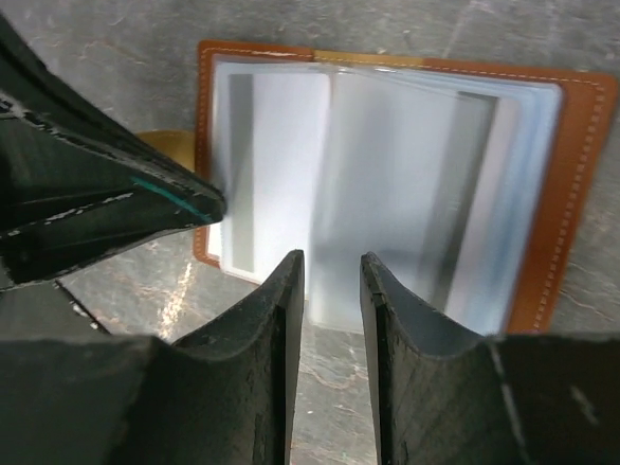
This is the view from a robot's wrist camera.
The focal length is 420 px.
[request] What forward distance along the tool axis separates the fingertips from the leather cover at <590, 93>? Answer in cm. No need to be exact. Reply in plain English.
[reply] Moving straight along its axis, the tool tip reaches the level of the leather cover at <590, 93> after 2 cm.
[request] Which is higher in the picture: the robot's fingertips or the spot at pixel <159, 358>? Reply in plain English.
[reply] The robot's fingertips are higher in the picture.
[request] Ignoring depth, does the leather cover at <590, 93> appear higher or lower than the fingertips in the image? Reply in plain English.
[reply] In the image, the leather cover at <590, 93> appears higher than the fingertips.
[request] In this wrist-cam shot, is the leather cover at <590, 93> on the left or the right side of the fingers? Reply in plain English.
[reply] With respect to the fingers, the leather cover at <590, 93> is located on the right.
